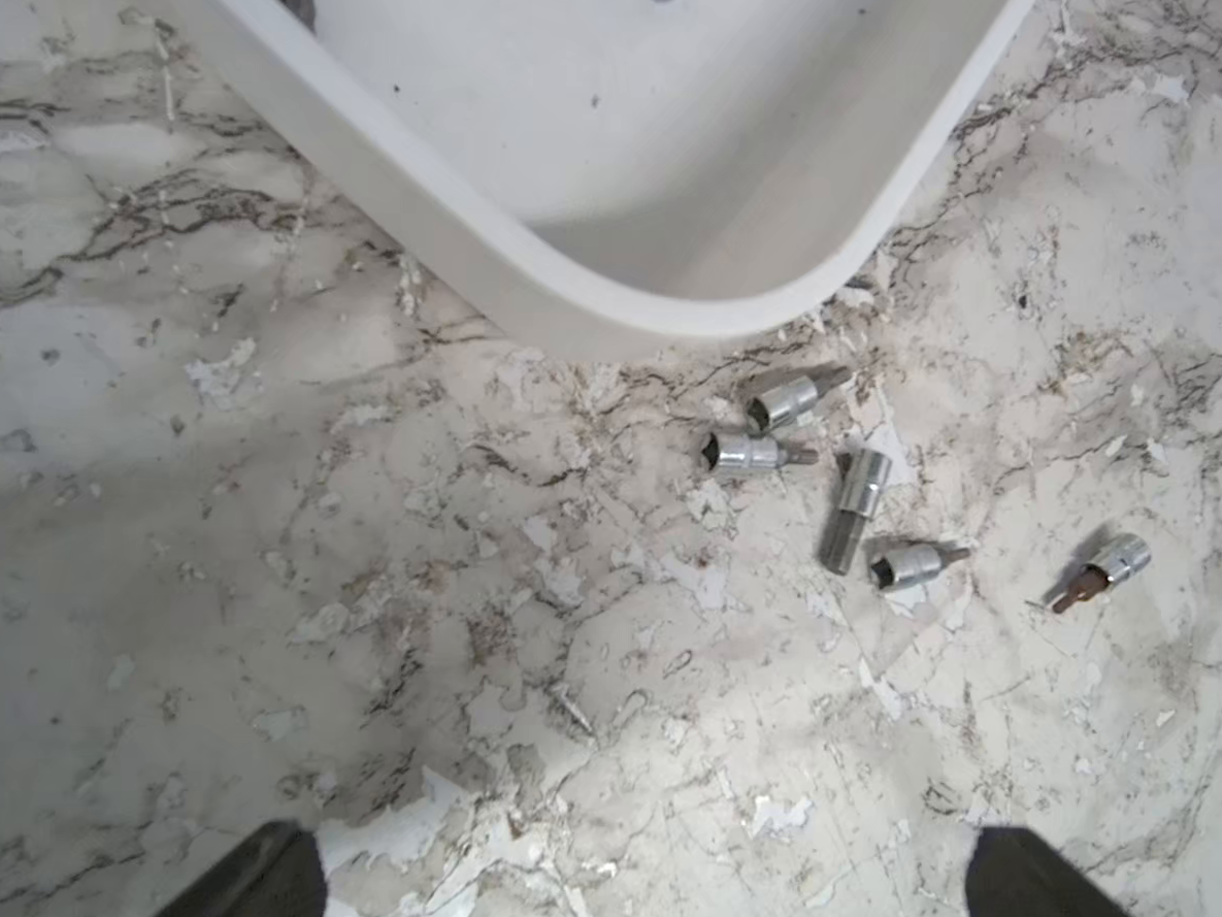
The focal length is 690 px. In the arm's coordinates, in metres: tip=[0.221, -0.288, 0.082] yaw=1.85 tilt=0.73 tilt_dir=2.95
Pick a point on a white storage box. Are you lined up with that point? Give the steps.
White storage box: pixel (642, 171)
Where the gripper would land if lowered straight down: (527, 750)
Offset right in the image ≈ 0.026 m
Offset up in the image ≈ 0.136 m
Image right, in the arm's axes = (cos(yaw), sin(yaw)) = (cos(1.85), sin(1.85)) = (-0.276, 0.961)
Image up, in the arm's axes = (-sin(yaw), cos(yaw)) = (-0.961, -0.276)
Move = offset right × image right + offset up × image up = 0.026 × (-0.276, 0.961) + 0.136 × (-0.961, -0.276) = (-0.138, -0.013) m
New position = tip + move = (0.221, -0.288) + (-0.138, -0.013) = (0.083, -0.301) m
Length of the move = √((-0.138)² + (-0.013)²) = 0.139 m
Lined up (within 0.02 m)? 0.139 ≥ 0.02, so no
